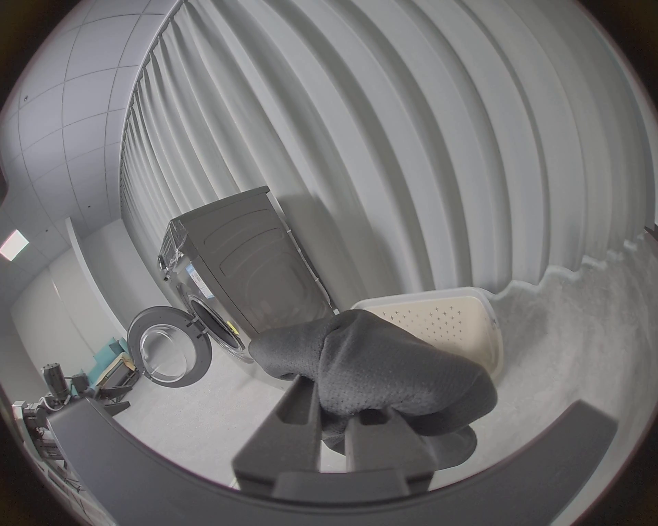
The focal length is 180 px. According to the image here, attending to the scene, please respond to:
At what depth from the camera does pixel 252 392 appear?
81.0 centimetres

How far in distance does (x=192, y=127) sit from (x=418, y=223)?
139.5cm

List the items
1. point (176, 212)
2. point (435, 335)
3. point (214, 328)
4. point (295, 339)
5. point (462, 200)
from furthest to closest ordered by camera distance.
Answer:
point (176, 212)
point (214, 328)
point (462, 200)
point (435, 335)
point (295, 339)

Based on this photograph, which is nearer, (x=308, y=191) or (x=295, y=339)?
(x=295, y=339)

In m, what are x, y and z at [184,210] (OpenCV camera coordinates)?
(-1.155, -0.411, 1.138)

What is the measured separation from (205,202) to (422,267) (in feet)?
4.374

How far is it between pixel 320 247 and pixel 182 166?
1.205 meters

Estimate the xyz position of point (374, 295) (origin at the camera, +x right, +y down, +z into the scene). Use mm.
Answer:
(227, 166, 874)

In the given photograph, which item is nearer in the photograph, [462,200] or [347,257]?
[462,200]

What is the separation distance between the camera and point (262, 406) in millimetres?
704

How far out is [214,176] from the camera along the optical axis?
88.1cm

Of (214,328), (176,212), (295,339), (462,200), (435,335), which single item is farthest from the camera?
(176,212)

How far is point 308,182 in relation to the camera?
75.2cm

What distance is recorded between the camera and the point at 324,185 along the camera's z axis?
693 mm

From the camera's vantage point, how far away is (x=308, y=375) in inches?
3.05

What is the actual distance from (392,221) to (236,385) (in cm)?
127.5

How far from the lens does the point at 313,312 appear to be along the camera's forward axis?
733 mm

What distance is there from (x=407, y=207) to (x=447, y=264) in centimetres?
29.4

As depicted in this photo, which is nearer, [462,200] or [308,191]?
[462,200]

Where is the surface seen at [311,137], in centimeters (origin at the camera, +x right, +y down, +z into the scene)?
(-7.6, -51.0, 63.3)

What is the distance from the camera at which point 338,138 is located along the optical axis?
63.8 centimetres

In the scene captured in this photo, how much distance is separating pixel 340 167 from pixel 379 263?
47.6cm

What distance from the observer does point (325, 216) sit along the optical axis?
31.45 inches
